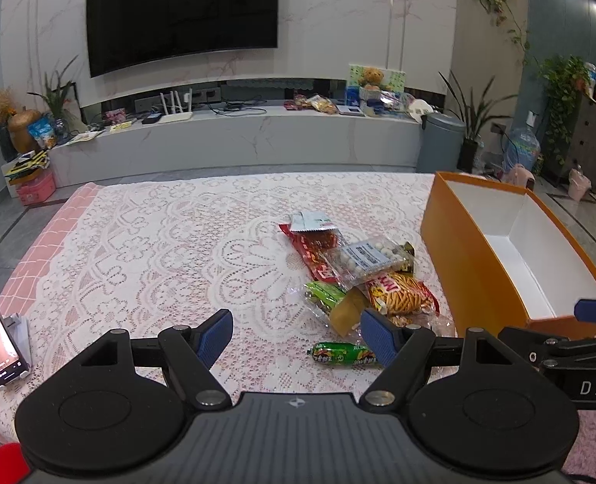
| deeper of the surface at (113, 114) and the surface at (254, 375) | surface at (113, 114) |
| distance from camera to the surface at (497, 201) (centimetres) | 44 |
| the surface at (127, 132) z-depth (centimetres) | 136 |
